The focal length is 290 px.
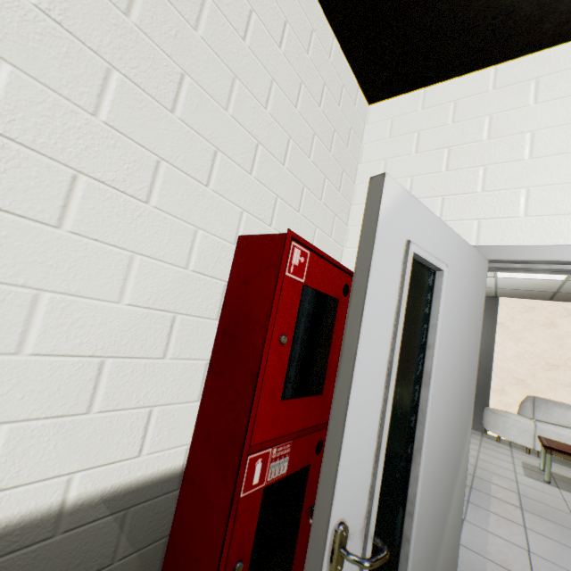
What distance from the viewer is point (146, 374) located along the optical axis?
3.22 ft

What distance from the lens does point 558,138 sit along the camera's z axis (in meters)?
1.49

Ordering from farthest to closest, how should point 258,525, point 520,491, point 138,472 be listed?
1. point 520,491
2. point 258,525
3. point 138,472

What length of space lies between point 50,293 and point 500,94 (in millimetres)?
2429

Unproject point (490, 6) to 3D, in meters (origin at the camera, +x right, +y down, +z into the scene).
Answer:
(1.06, -1.44, 1.48)

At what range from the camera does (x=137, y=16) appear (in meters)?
0.87

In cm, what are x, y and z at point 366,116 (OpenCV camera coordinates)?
(63, -132, 223)

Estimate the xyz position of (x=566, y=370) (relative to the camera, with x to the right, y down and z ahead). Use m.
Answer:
(6.12, 1.85, 6.21)

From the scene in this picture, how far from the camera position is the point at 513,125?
1629mm

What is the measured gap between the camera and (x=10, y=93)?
669mm

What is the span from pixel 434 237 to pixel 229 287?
2.82 feet

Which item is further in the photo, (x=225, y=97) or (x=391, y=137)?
(x=391, y=137)

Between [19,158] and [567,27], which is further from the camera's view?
[567,27]

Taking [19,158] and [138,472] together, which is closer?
[19,158]

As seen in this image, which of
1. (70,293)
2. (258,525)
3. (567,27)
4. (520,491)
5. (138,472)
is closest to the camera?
(70,293)

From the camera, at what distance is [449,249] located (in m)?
1.21

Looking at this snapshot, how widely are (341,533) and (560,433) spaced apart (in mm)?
7219

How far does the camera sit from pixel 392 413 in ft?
3.29

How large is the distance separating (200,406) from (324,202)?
1.35 m

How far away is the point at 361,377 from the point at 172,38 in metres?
1.27

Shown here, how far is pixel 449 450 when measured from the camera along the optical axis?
4.05 ft

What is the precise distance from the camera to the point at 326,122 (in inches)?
70.1

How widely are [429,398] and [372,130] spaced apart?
1945 millimetres
